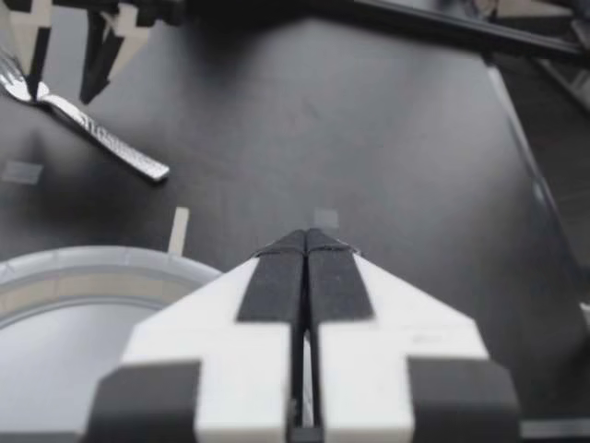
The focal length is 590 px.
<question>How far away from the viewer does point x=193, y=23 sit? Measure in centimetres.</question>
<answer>53.3cm.</answer>
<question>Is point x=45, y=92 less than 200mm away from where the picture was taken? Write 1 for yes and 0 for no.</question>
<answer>0</answer>
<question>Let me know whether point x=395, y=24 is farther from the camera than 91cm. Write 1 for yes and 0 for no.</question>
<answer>0</answer>
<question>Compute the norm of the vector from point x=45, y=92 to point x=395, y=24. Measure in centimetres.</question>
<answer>36.9cm.</answer>
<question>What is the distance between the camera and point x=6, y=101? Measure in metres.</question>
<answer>0.409m.</answer>
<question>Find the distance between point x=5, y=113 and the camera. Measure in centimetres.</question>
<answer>40.1cm.</answer>
